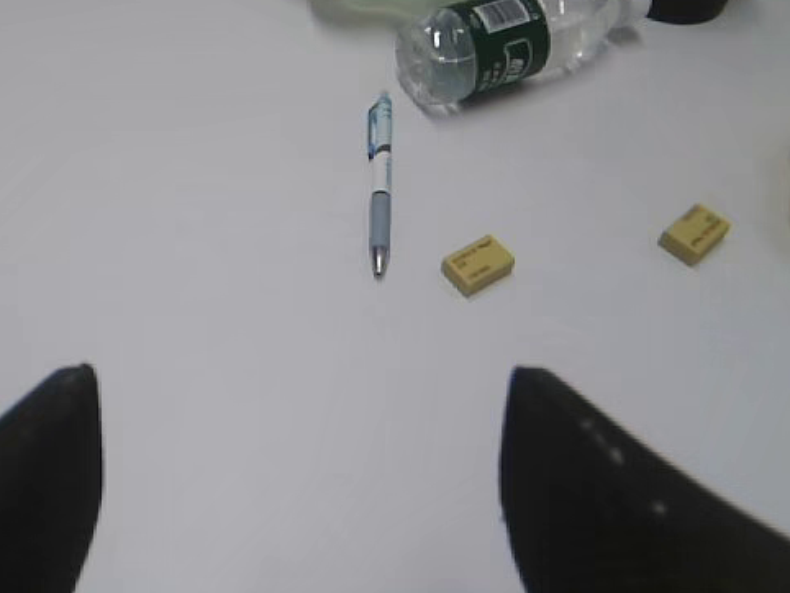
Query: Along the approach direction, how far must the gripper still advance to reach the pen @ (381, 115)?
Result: 15.4 inches.
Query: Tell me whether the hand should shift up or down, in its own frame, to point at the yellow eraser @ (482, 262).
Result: Down.
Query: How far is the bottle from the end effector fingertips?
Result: 15.9 inches.
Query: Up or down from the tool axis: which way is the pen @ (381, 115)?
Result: Down.
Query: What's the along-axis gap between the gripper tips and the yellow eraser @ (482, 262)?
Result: 11.1 inches.
